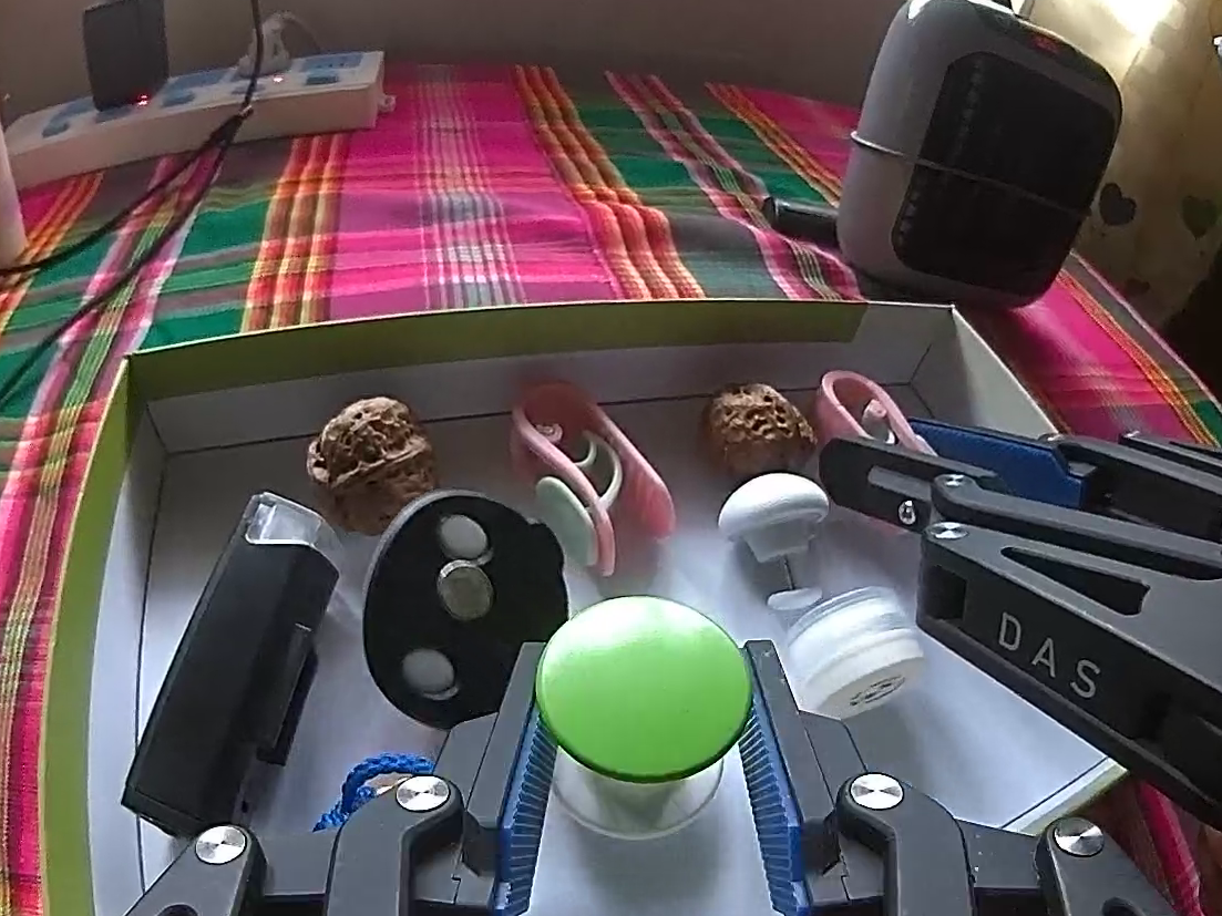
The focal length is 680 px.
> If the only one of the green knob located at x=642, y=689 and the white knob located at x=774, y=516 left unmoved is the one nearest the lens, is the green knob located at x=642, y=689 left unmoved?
Yes.
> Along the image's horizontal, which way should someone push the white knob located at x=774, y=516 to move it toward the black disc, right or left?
Left.
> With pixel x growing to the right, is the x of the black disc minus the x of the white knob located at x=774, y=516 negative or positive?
Negative.
